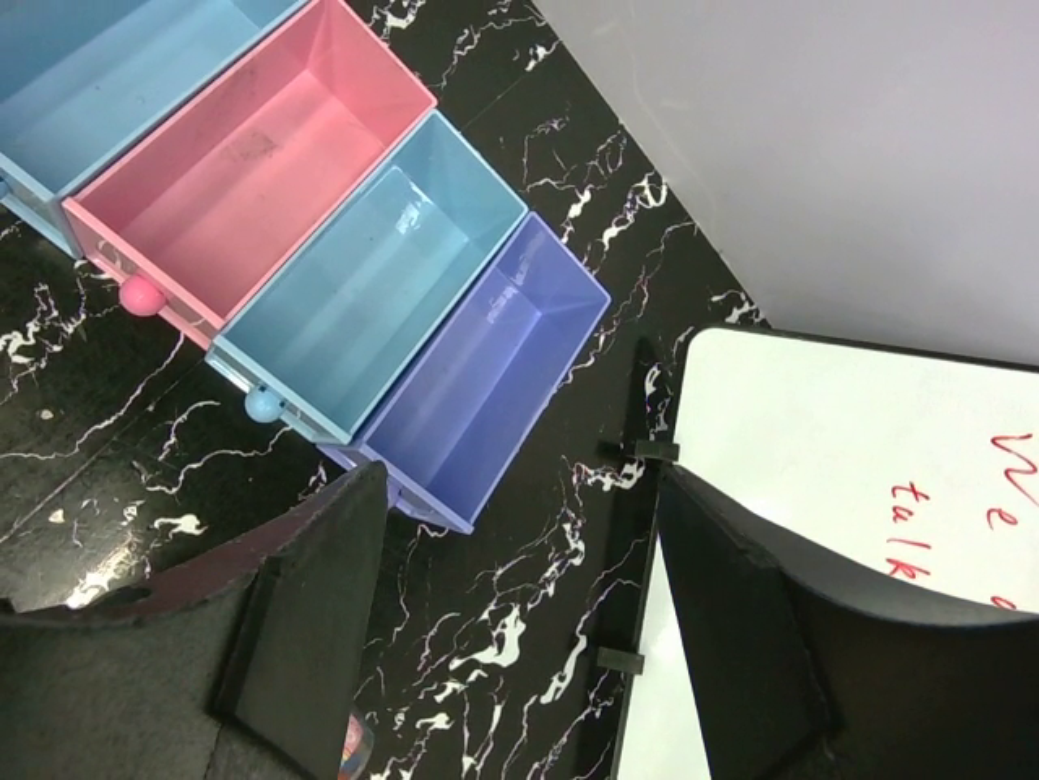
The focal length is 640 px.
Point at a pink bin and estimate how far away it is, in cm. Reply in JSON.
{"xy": [218, 195], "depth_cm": 34.2}
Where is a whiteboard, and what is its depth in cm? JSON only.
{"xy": [896, 459], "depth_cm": 43.5}
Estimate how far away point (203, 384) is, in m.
0.336
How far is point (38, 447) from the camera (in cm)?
29.8
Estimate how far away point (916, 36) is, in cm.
34.1
